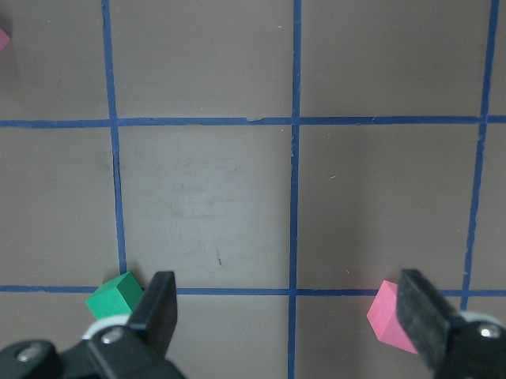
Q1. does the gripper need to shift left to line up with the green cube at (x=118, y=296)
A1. yes

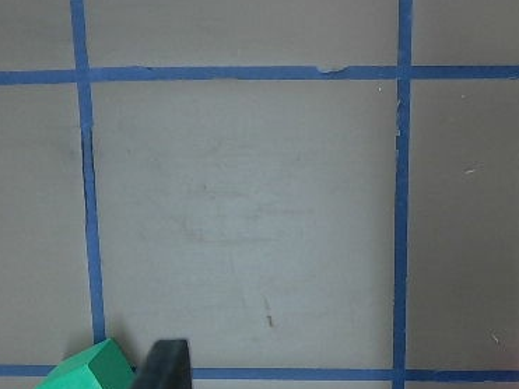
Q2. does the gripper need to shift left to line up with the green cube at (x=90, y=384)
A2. yes

